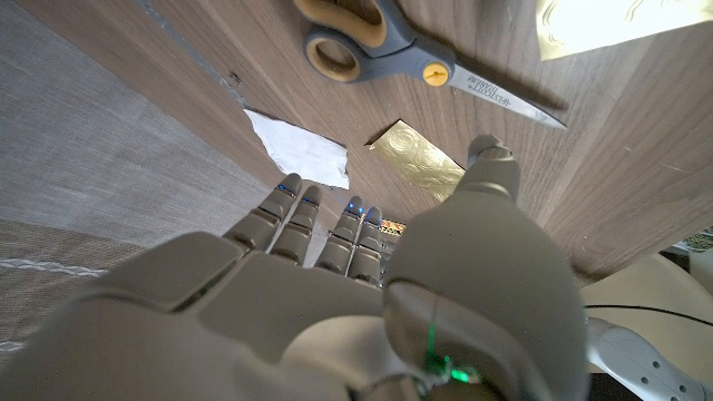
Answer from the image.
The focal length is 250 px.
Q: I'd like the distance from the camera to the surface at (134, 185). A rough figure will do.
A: 18 inches
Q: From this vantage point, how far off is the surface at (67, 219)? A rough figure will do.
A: 15 inches
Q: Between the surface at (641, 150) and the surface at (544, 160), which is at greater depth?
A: the surface at (544, 160)
